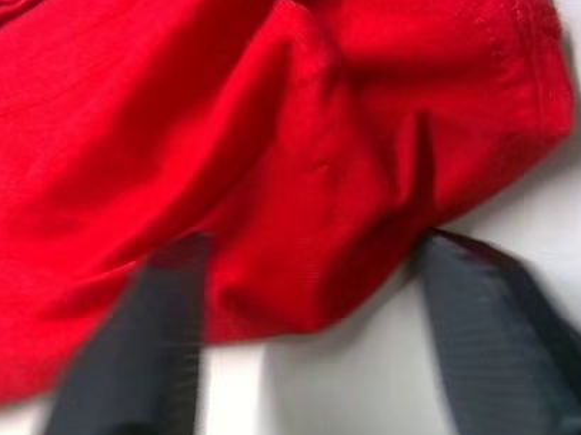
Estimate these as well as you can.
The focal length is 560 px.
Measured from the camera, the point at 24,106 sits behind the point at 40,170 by 2.4 cm.
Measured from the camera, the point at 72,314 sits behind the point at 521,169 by 2.8 cm.
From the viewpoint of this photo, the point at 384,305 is 10.5 cm away.
